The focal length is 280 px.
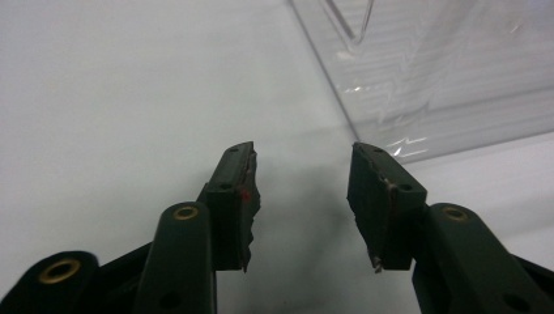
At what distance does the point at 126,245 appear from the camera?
11.5 cm

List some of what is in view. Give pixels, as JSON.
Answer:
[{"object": "clear plastic container", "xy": [443, 79]}]

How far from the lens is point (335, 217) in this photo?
12.0cm

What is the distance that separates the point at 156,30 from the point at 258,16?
68mm

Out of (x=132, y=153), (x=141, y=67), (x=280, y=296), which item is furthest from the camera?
(x=141, y=67)

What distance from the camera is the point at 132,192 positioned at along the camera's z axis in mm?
126

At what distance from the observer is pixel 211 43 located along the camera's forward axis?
17.9 centimetres

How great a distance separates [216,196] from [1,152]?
13.6cm

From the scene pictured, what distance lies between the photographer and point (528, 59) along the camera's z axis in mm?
171

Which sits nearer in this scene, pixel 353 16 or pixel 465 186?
pixel 465 186

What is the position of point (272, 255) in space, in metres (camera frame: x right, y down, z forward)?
(-0.002, 0.039, 0.112)

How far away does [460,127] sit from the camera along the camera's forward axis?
0.144 meters

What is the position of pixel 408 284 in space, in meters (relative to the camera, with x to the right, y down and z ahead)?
(0.049, 0.048, 0.106)

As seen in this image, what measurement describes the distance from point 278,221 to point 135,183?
0.068 metres

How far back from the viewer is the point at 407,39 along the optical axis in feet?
0.580

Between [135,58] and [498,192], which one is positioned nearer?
[498,192]

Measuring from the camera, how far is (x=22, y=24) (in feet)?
0.625

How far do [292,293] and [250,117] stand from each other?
0.086 metres
